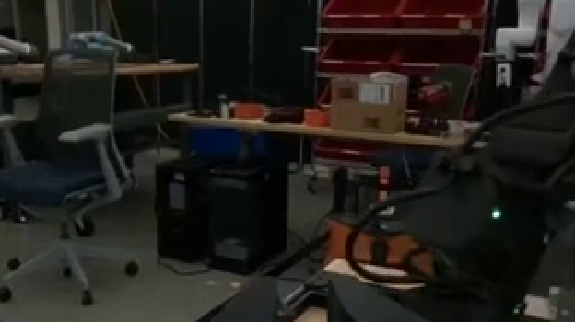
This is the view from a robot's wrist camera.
the depth at point [505, 21]? Report lengths in meters. -> 3.70
Please identify which of point [45, 229] and point [286, 57] is nearest the camera. -> point [45, 229]
Estimate how far from the lens point [13, 175] is. Report lengths in meters. -> 2.81
Where along the depth axis is point [59, 192], counting from the camera? Report lengths in meters. -> 2.66
